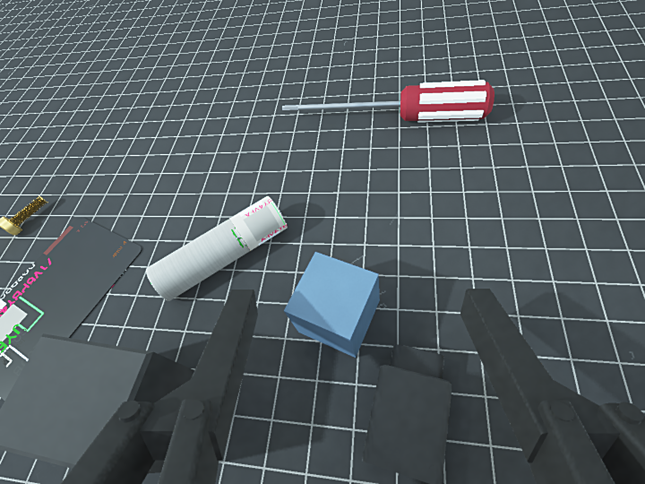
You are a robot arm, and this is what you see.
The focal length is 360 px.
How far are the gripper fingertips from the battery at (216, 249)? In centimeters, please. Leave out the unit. 7.3
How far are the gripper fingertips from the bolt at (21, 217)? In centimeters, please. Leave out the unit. 20.5
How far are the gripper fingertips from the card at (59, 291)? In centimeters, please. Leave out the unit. 15.7
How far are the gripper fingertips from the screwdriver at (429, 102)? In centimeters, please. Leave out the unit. 12.2
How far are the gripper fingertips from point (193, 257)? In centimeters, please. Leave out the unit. 7.9
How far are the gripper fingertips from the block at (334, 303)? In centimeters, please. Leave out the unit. 0.9
